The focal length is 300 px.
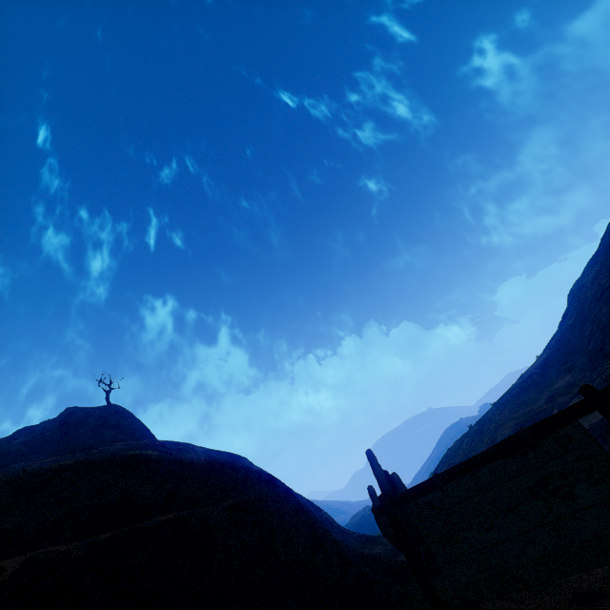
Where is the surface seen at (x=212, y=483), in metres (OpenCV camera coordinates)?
(-3.08, 5.92, 10.10)

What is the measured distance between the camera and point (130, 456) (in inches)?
416

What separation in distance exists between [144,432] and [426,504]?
3249 cm

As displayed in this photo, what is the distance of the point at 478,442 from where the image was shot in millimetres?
33844

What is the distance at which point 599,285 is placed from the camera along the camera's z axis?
30.1m

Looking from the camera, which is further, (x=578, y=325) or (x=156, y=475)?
(x=578, y=325)

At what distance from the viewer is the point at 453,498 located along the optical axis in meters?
3.95

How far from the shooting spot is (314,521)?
9.43m

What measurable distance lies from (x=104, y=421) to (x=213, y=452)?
10.7 meters

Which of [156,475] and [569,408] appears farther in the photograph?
[156,475]

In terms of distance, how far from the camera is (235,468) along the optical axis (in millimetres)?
10570

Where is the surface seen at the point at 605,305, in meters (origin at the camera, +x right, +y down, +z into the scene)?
(25.23, 0.04, 25.59)

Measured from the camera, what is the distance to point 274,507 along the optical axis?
29.5 ft

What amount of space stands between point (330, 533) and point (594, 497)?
864cm

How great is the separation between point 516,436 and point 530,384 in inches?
1582

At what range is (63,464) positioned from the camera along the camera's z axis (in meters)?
9.58

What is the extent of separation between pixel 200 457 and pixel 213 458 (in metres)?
15.0

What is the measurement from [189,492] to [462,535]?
8.62 metres

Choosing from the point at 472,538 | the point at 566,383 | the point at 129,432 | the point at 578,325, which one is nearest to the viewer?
the point at 472,538

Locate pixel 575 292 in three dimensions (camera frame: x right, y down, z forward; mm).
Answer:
(35354, -1684, 39906)

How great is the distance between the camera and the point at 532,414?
25.5 metres

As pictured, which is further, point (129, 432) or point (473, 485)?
point (129, 432)

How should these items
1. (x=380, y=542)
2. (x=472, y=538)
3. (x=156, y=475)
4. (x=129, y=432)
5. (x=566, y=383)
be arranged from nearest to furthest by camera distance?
(x=472, y=538) → (x=156, y=475) → (x=380, y=542) → (x=566, y=383) → (x=129, y=432)
